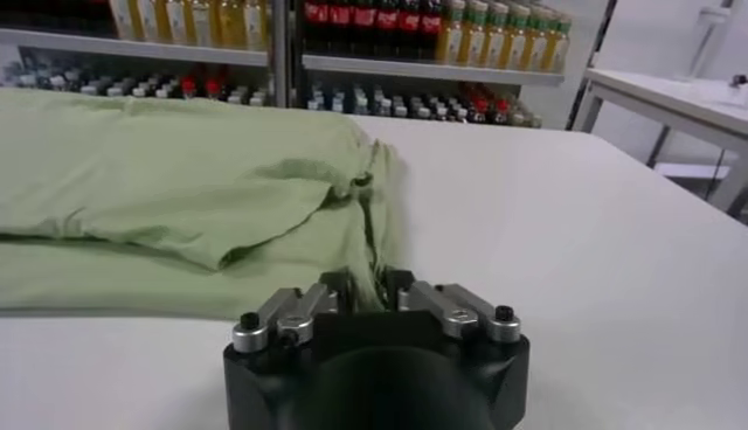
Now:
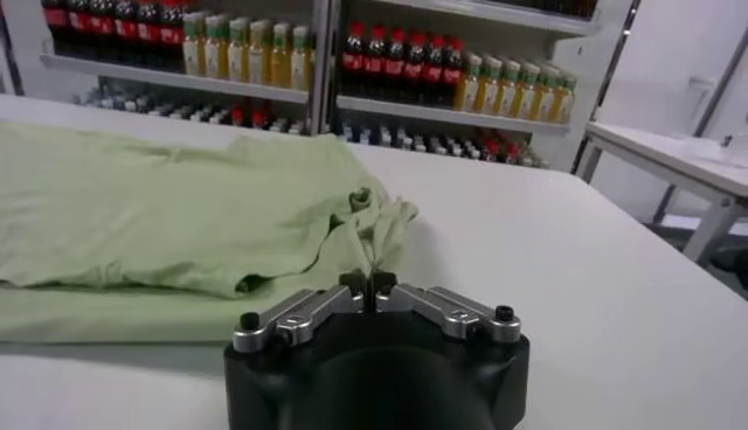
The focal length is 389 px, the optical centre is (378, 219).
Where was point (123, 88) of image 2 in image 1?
[49, 60]
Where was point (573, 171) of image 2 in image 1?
[569, 125]
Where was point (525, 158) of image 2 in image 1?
[515, 114]
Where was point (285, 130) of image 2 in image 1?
[246, 99]
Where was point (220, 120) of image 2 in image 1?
[169, 93]
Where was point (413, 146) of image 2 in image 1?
[392, 108]
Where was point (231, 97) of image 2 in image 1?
[179, 64]
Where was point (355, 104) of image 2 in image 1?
[324, 64]
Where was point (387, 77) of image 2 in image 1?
[358, 29]
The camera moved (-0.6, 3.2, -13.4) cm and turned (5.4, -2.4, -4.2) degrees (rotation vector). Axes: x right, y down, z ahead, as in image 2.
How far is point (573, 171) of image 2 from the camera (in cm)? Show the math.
Same point in image 1: (569, 125)
Lens distortion: small
With the camera's turn undone = (569, 125) rotated by (-5.4, 2.4, 4.2) degrees = (591, 176)
Parallax in x = 591 - 573 = 18 px
Pixels from centre = 591 - 378 = 213 px
Depth = (focal length · move right - pixels from centre · move ahead) / parallax = (389 · (-0.6) - 213 · (-13.4)) / 18 = (-233.4 - (-2854.2)) / 18 = 2620.8 / 18 = 145.6 cm
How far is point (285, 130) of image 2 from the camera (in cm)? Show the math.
Same point in image 1: (246, 99)
Lens distortion: small
With the camera's turn undone = (246, 99) rotated by (-5.4, 2.4, 4.2) degrees = (274, 131)
Parallax in x = 274 - 285 = -11 px
Pixels from centre = 274 - 378 = -104 px
Depth = (focal length · move right - pixels from centre · move ahead) / parallax = (389 · (-0.6) - (-104) · (-13.4)) / (-11) = (-233.4 - 1393.6) / (-11) = -1627 / (-11) = 147.9 cm
